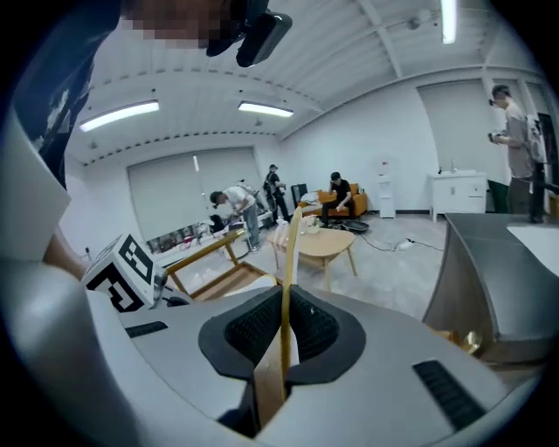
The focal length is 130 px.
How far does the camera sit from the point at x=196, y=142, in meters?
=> It's about 2.541 meters away.
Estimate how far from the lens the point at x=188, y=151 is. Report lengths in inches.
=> That's 98.3 inches.
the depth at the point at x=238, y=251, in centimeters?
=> It's about 216.3 centimeters away.
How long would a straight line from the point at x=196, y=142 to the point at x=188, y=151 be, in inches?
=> It's about 11.3 inches.
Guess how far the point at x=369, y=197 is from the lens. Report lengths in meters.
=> Roughly 2.693 meters.
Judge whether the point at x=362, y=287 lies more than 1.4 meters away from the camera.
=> no
